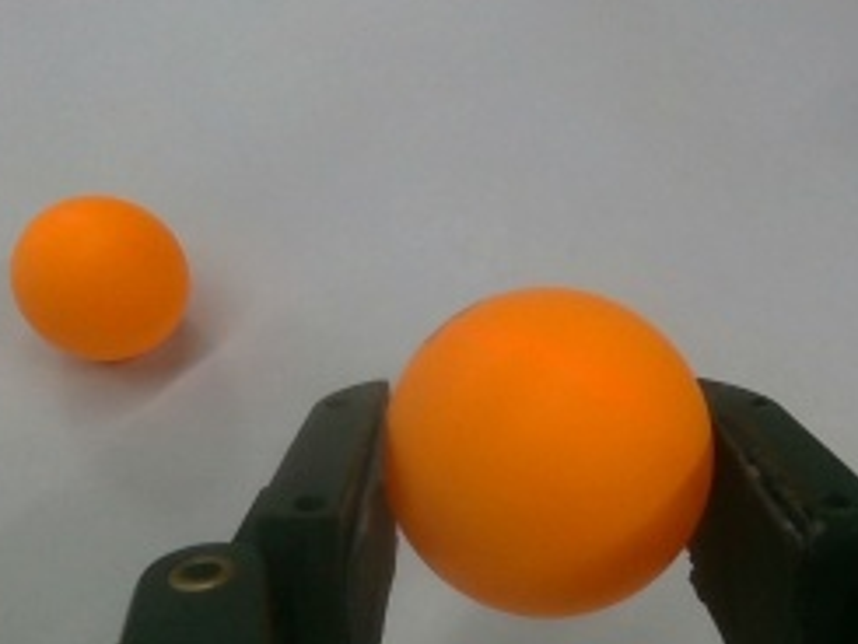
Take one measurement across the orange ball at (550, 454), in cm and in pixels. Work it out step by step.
Real size ≈ 3.3 cm
Edge pixels: (433, 336), (663, 567)
Apparent size = sqrt((663 - 433)^2 + (567 - 336)^2) = 326 px
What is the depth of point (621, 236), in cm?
25.6
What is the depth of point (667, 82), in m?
0.305
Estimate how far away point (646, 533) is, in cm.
7.1
